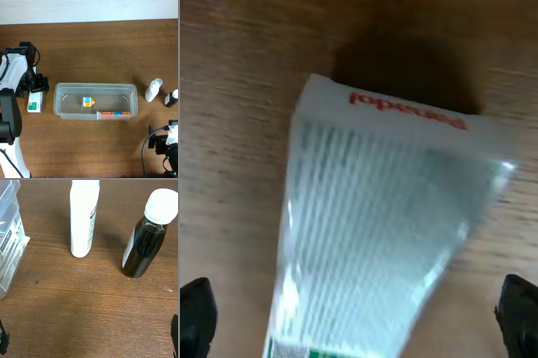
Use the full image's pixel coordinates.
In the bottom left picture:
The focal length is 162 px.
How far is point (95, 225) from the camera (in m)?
0.293
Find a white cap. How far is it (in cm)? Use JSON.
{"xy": [163, 206], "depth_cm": 14.9}
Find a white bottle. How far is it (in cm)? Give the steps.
Position in the image: (83, 215)
Edge pixels: (70, 216), (94, 218)
Span in pixels = √((94 − 70)² + (218 − 216)²) = 24 px
Actual span ≈ 2.9 cm
Distance = focal length × actual span ÷ span in pixels = 162 × 2.9 ÷ 24 = 19.6 cm
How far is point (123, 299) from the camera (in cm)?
21.3
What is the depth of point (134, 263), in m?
0.204
